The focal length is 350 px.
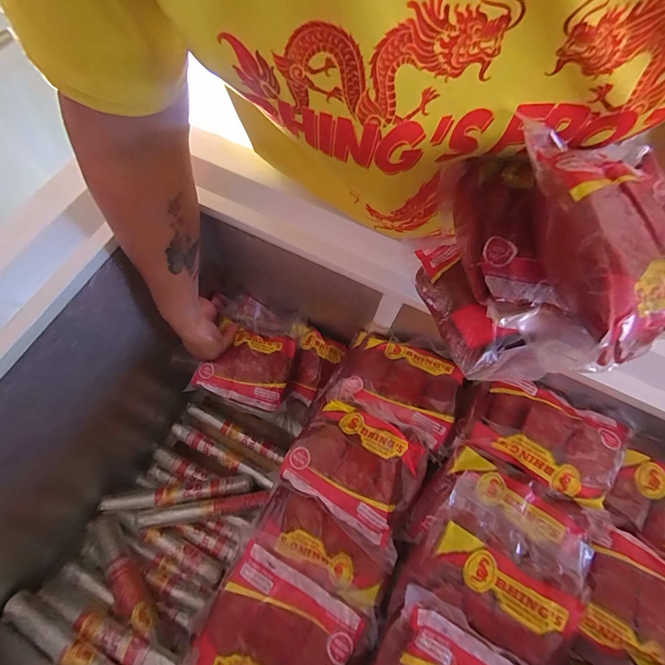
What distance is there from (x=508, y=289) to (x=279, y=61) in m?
0.164

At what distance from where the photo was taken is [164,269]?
34.3cm

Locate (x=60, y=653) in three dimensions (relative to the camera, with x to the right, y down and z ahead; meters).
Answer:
(-0.327, 0.386, 0.419)

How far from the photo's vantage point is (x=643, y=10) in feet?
0.461

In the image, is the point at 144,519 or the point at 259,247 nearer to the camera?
the point at 259,247

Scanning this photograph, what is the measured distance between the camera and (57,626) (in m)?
0.421

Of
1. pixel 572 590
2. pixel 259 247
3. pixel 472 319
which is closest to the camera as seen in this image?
pixel 472 319

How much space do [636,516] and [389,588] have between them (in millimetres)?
235

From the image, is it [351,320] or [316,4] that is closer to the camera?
[316,4]

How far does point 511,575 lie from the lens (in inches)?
11.10

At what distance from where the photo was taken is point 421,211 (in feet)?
0.893

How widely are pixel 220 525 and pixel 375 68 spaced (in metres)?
0.657

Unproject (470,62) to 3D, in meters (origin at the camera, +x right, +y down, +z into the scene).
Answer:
(0.061, -0.119, 0.153)

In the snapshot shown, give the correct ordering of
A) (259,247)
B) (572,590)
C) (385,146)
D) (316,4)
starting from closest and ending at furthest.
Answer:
(316,4) < (385,146) < (572,590) < (259,247)

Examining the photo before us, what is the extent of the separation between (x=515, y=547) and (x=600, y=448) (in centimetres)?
12.2

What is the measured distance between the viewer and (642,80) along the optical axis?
0.162 meters

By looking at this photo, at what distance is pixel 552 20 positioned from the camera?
138 mm

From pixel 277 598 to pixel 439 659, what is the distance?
13.7cm

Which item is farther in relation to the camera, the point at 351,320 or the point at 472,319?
the point at 351,320

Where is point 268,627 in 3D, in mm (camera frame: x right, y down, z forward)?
(-55, 253, 299)

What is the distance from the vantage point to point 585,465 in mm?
314

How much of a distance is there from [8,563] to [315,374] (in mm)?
441

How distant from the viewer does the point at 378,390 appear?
376 mm
